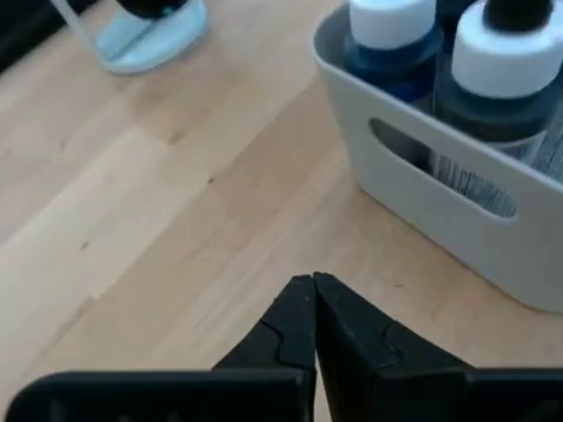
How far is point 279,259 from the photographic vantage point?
0.199 m

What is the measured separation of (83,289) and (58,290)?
0.057 ft

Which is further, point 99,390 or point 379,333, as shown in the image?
point 379,333

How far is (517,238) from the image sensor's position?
131mm

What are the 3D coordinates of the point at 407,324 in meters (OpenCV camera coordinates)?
(0.054, 0.049, 0.167)

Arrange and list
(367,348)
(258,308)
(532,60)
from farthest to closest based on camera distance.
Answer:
(258,308) > (532,60) > (367,348)

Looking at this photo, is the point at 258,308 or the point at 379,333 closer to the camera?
the point at 379,333

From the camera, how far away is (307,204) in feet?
0.697

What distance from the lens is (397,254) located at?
0.608ft

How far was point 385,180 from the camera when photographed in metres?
0.178

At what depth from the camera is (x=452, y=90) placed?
5.24 inches

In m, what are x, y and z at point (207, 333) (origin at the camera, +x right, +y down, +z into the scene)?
(-0.036, 0.059, 0.186)

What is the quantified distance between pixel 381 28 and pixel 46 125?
28.9cm

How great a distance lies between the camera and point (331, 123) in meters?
0.240

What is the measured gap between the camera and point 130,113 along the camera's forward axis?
0.294 m

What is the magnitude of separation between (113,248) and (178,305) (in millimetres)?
61

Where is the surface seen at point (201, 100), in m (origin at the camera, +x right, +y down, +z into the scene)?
(-0.058, -0.080, 0.282)

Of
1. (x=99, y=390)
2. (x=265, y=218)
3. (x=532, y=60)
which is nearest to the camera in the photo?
(x=99, y=390)

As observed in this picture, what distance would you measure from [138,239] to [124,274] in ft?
0.073

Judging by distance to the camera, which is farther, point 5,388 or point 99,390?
point 5,388

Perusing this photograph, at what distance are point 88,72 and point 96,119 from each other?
0.233 feet

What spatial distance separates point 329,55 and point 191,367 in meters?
0.150

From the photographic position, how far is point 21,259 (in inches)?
9.46
